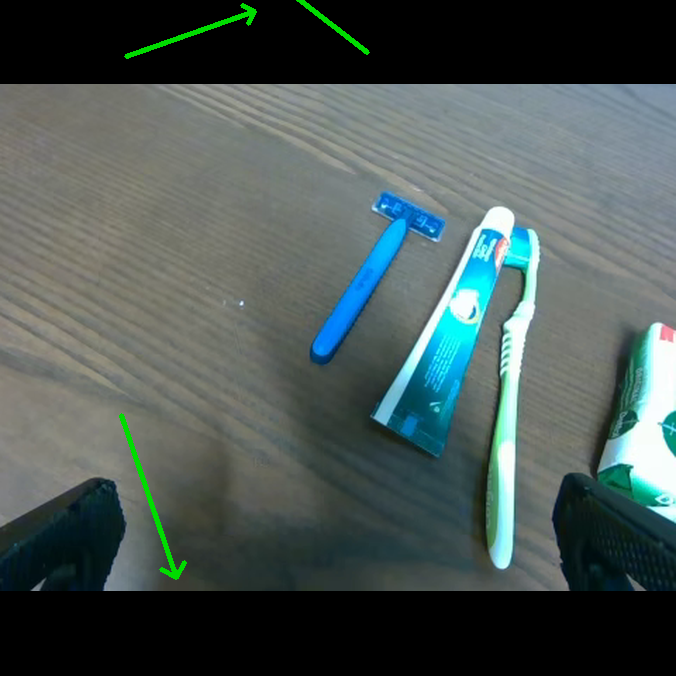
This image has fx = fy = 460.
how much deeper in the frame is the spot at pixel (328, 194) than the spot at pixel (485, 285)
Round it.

4 cm

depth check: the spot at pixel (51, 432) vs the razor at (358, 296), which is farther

the razor at (358, 296)

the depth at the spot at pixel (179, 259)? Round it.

23 cm

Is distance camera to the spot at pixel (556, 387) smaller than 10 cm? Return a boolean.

false

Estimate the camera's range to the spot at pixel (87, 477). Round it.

17 cm

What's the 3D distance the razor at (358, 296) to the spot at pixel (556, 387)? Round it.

11 cm

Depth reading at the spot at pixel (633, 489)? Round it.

19 cm

